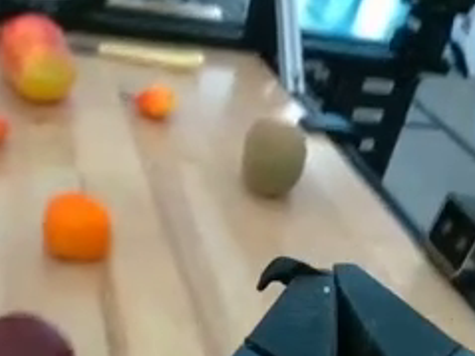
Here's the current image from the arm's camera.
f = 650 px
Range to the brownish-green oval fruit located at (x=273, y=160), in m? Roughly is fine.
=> Looks like 0.48 meters.
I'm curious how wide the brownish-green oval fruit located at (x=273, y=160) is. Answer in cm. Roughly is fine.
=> Close to 5 centimeters.
